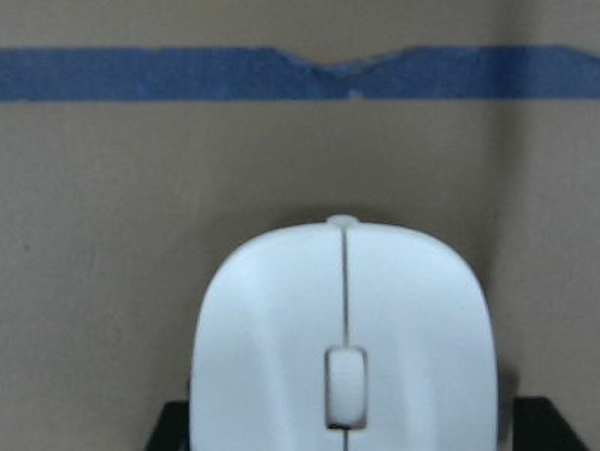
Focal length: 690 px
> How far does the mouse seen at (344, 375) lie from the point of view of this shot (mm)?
around 126mm
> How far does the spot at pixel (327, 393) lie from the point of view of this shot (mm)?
around 126mm
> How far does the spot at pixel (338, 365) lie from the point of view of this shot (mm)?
around 126mm
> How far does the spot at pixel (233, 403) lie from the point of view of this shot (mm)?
around 127mm
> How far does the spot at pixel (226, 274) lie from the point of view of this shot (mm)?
around 126mm
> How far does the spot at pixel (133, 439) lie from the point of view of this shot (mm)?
around 156mm
